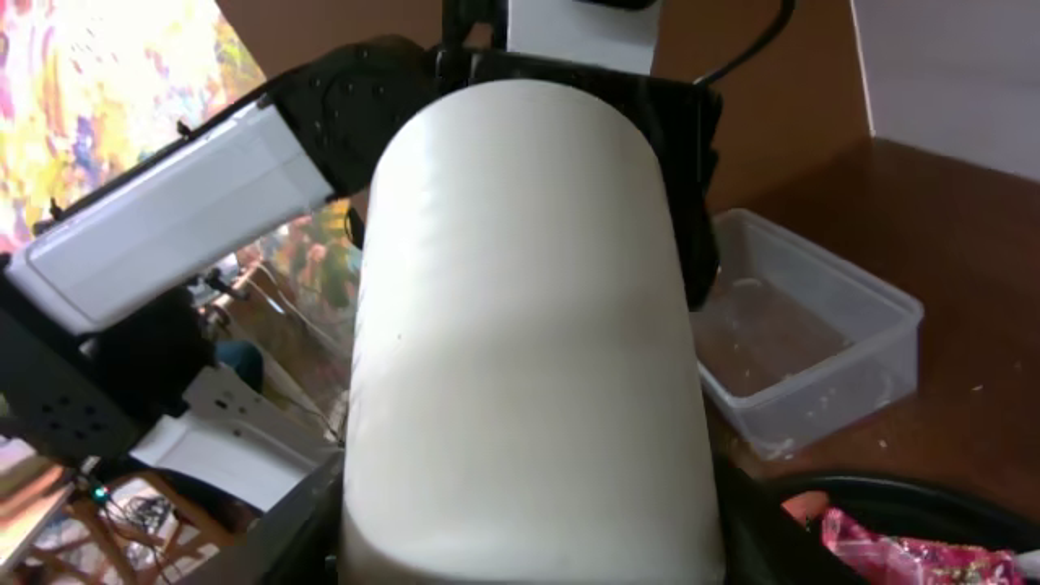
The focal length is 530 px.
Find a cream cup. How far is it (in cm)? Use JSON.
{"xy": [520, 325], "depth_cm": 7.7}
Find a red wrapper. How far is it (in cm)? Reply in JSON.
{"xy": [910, 545], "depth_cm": 37.8}
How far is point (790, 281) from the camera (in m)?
0.65
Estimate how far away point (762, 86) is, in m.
0.84
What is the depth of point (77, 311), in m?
0.29
